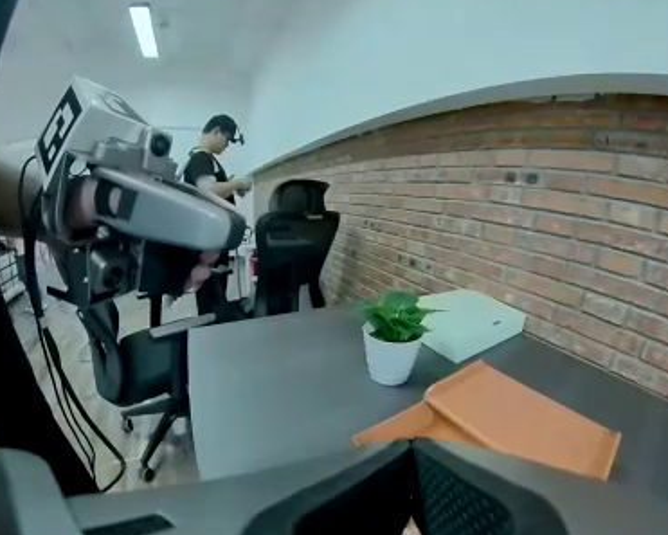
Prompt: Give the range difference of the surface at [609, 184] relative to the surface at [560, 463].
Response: 24.6 centimetres

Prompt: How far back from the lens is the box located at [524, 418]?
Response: 26.3 centimetres

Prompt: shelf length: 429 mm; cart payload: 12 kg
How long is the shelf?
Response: 429 mm

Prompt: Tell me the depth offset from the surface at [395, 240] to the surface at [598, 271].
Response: -77.6 centimetres

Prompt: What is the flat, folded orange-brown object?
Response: a leather-like folder or tray

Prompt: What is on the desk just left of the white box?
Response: a potted plant

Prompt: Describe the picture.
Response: A gripper's view of a dark desk with a small potted plant, a white box and an orange-brown folded item beside a brick wall, with office chairs, a person in a cap and another hand-held device nearby.

